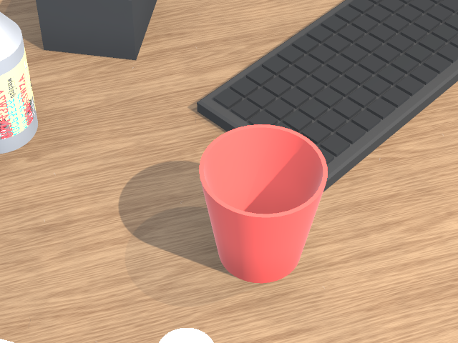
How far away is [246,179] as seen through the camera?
0.701 metres

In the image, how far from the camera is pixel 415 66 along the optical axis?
0.825 m

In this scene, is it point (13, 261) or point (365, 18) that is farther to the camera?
point (365, 18)

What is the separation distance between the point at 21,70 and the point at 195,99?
0.149 meters

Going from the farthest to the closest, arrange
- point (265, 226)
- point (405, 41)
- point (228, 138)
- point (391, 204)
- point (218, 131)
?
point (405, 41), point (218, 131), point (391, 204), point (228, 138), point (265, 226)

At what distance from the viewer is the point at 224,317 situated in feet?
2.196

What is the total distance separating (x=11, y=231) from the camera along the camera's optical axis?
2.362ft

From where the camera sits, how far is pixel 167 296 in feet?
2.235

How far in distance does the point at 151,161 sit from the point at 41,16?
0.549ft

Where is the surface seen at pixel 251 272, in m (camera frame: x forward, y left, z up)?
(0.678, -0.015, -0.069)

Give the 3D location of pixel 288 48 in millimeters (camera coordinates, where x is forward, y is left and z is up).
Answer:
(837, -50, 103)

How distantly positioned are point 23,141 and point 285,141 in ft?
0.728

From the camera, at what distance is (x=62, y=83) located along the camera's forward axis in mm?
830

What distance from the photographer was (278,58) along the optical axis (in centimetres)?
82.8

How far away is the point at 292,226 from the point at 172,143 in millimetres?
177

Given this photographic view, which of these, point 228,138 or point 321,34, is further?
point 321,34

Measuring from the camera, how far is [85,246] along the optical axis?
2.330 feet
